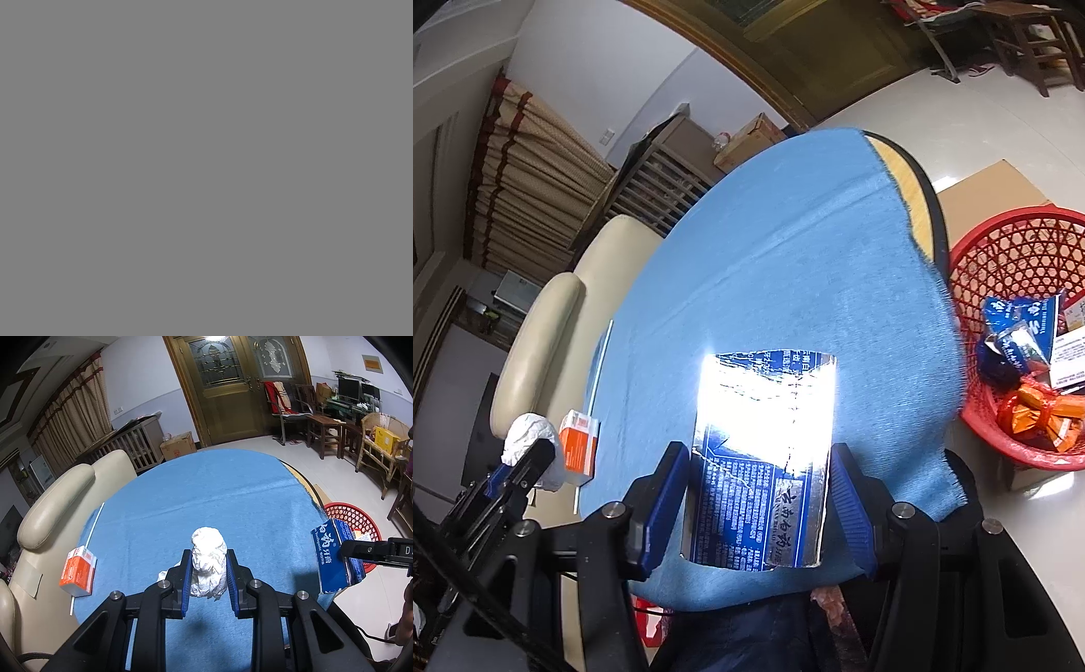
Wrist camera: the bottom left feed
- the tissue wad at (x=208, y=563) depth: 10 cm
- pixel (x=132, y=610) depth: 6 cm
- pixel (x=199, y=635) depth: 20 cm
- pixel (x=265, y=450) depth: 194 cm
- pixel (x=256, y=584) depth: 8 cm
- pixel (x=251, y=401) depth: 201 cm
